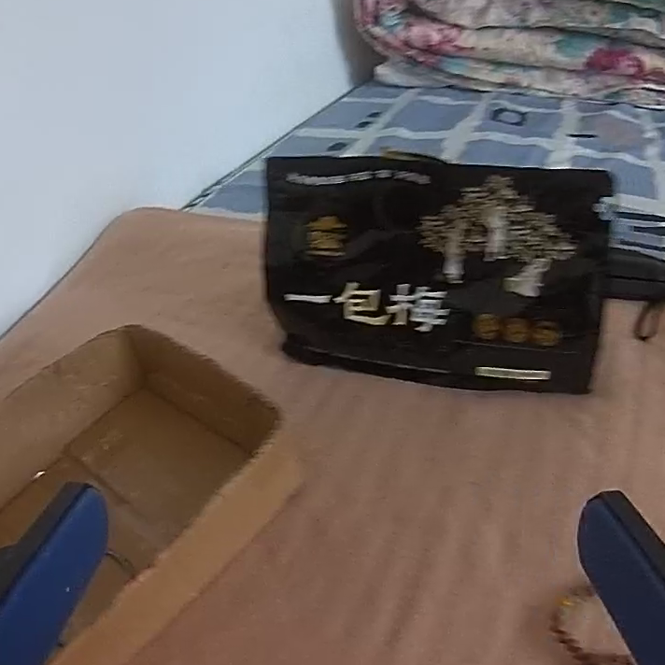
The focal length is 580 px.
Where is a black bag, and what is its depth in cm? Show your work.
Location: (413, 268)
Edges: (266, 259), (603, 284)
Apparent span = √((603 − 266)² + (284 − 259)²) = 338 px
Real span ≈ 22.8 cm
Depth = focal length × real span ÷ apparent span = 580 × 22.8 ÷ 338 = 39.1 cm
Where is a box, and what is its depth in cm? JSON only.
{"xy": [190, 458], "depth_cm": 36.0}
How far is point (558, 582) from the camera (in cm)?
26.6
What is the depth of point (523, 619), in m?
0.252
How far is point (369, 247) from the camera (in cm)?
38.2
